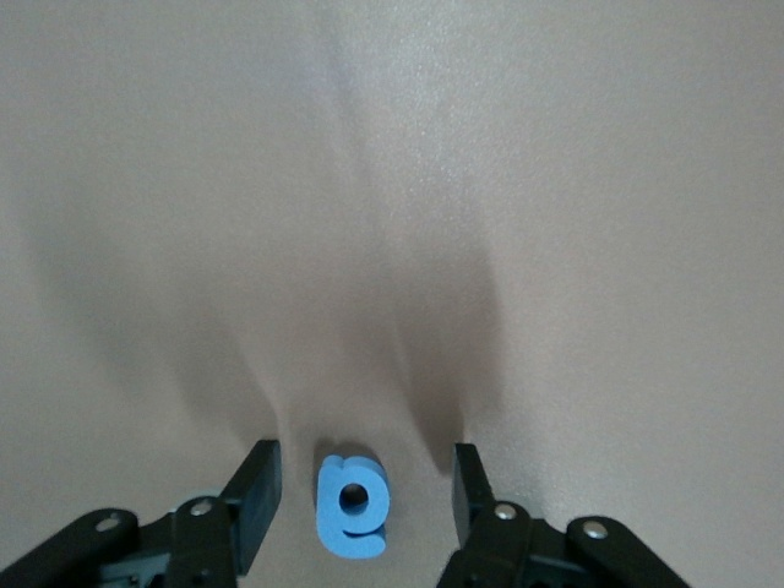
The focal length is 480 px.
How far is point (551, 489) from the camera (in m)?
0.162
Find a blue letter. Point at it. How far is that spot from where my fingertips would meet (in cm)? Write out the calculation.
Where the fingertips would meet: pixel (366, 478), depth ≈ 16.4 cm
Blue letter: pixel (349, 521), depth ≈ 15.6 cm
Forward = object depth - fingertip depth = 15.6 - 16.4 = -0.8 cm
Right of the fingertips ≈ -0.5 cm
Down from the fingertips ≈ 1.1 cm
Total distance = √(forward² + right² + down²) = √((-0.8)² + (-0.5)² + 1.1²) = 1.4 cm
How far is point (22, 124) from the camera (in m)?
0.148
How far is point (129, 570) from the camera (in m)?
0.101
